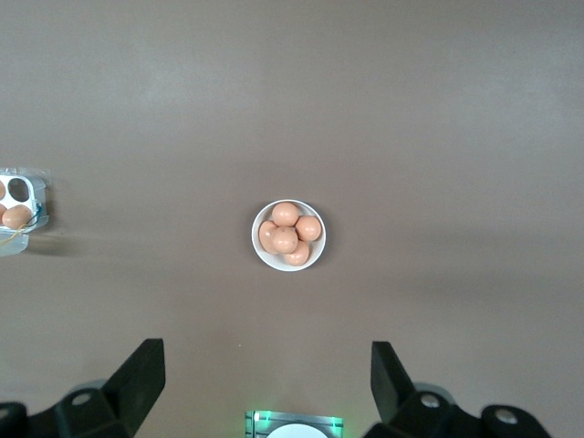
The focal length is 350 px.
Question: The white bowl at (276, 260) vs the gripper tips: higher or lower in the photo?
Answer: higher

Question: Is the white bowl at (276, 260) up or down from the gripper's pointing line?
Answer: down

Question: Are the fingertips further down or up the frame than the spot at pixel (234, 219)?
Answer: down

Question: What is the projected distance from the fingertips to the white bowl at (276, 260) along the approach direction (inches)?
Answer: 16.6 inches

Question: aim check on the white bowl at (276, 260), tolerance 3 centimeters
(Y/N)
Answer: N

